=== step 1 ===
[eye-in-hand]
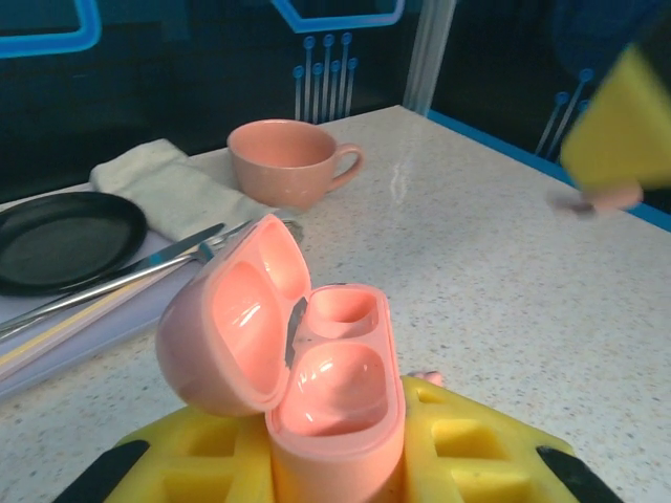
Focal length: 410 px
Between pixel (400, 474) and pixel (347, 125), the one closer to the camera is pixel (400, 474).
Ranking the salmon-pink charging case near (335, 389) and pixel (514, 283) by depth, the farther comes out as pixel (514, 283).
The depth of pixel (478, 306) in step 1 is 0.383 meters.
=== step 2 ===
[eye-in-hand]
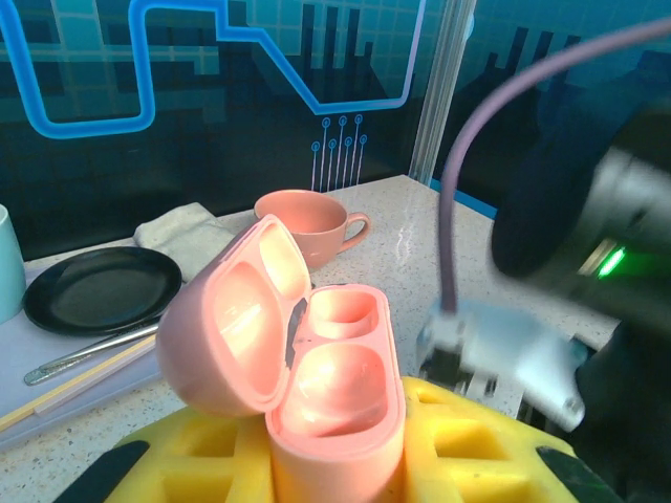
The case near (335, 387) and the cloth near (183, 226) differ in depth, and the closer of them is the case.
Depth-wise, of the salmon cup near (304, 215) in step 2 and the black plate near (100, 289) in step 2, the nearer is the black plate.
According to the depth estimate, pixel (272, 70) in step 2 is 0.583 meters from the camera.
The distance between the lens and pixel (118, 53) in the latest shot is 0.456 meters.
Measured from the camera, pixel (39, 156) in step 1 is 0.443 meters away.
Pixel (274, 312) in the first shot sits 0.081 meters from the camera.
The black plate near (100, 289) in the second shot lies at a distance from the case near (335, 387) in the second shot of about 0.452 meters.
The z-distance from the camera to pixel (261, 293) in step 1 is 0.081 meters.
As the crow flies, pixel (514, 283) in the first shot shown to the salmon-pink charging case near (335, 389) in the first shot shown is 0.387 meters.
